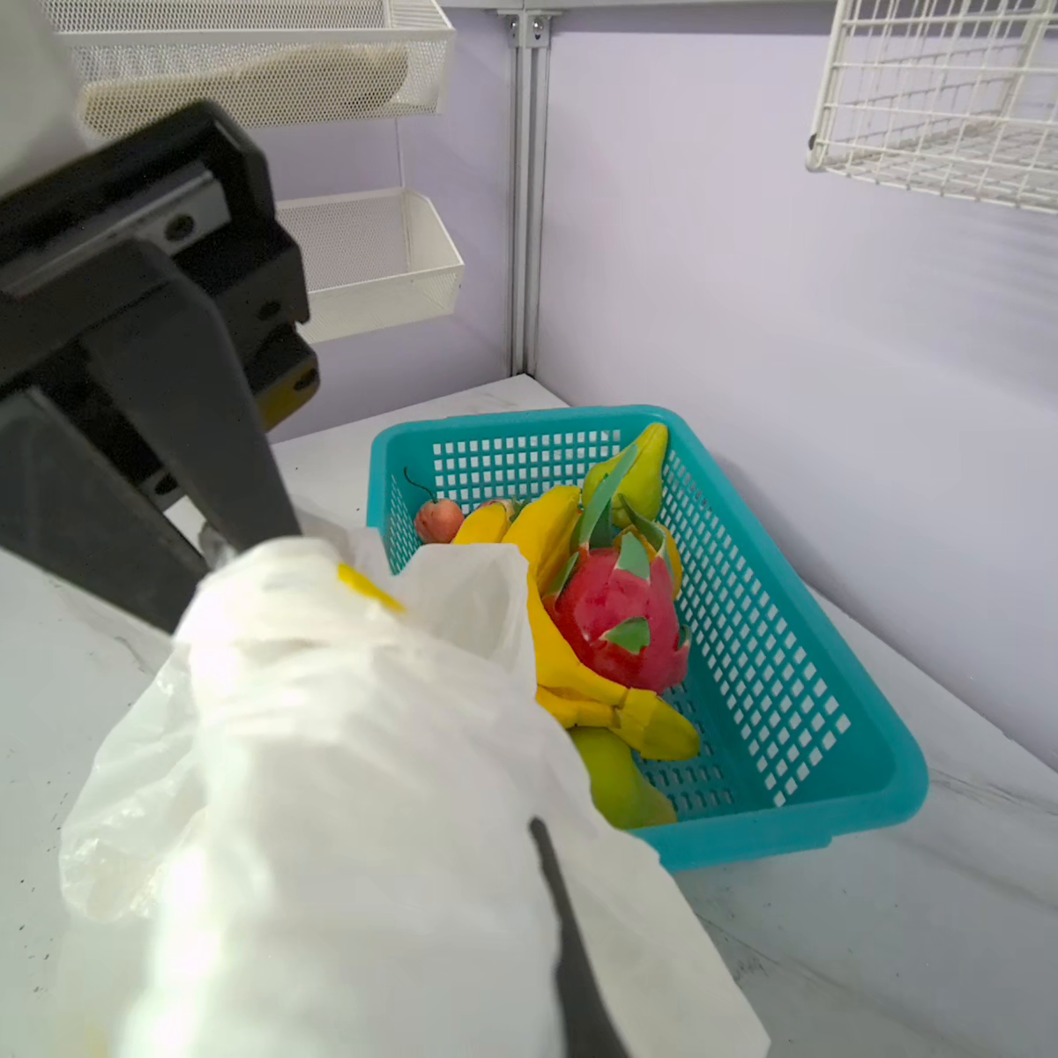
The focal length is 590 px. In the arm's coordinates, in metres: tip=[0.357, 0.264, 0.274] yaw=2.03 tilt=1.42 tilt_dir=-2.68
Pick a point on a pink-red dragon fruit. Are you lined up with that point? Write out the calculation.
Pink-red dragon fruit: pixel (614, 624)
Spot straight below the gripper: below the image
Error right in the image ≈ 0.074 m
Error up in the image ≈ 0.200 m
Image right, in the arm's axes = (cos(yaw), sin(yaw)) = (cos(2.03), sin(2.03)) = (-0.443, 0.896)
Image up, in the arm's axes = (-sin(yaw), cos(yaw)) = (-0.896, -0.443)
Move = error right × image right + error up × image up = 0.074 × (-0.443, 0.896) + 0.200 × (-0.896, -0.443) = (-0.212, -0.022) m
Target = tip + move = (0.357, 0.264) + (-0.212, -0.022) = (0.145, 0.242) m
Length of the move = √((-0.212)² + (-0.022)²) = 0.213 m
Lined up (within 0.02 m)? 0.213 ≥ 0.02, so no
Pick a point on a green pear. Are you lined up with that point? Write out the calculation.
Green pear: pixel (622, 786)
Spot straight below the gripper: below the image
Error right in the image ≈ 0.071 m
Error up in the image ≈ 0.122 m
Image right, in the arm's axes = (cos(yaw), sin(yaw)) = (cos(2.03), sin(2.03)) = (-0.443, 0.896)
Image up, in the arm's axes = (-sin(yaw), cos(yaw)) = (-0.896, -0.443)
Move = error right × image right + error up × image up = 0.071 × (-0.443, 0.896) + 0.122 × (-0.896, -0.443) = (-0.141, 0.010) m
Target = tip + move = (0.357, 0.264) + (-0.141, 0.010) = (0.216, 0.274) m
Length of the move = √((-0.141)² + 0.010²) = 0.141 m
Lined up (within 0.02 m)? 0.141 ≥ 0.02, so no
